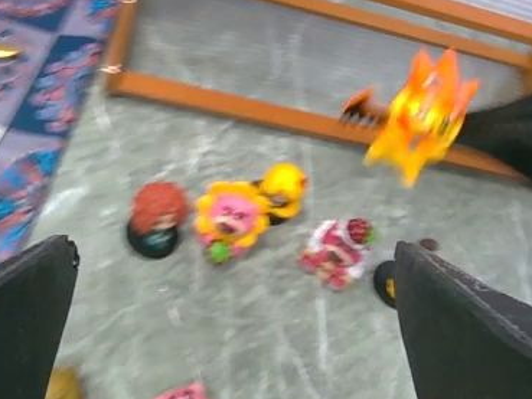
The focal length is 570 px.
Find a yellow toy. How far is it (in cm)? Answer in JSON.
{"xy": [281, 185], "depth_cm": 45.6}
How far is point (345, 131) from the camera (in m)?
0.549
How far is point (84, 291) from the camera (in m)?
0.429
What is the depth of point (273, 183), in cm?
46.0
